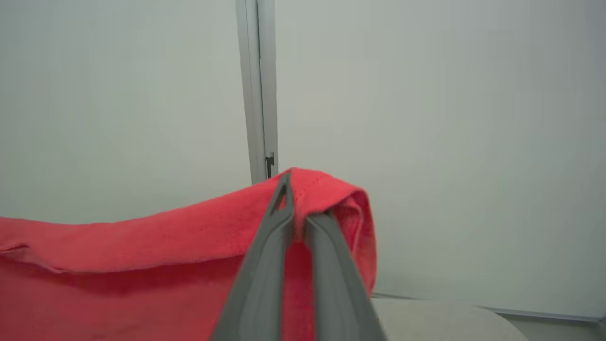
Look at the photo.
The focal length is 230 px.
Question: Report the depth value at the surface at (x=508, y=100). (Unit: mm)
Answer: 428

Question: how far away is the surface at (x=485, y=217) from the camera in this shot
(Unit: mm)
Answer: 533

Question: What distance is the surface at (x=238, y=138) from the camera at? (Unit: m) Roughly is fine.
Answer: 0.52

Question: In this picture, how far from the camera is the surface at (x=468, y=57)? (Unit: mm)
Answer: 408

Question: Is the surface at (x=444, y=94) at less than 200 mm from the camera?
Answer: Nope

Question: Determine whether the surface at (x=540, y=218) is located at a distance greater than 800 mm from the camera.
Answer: Nope

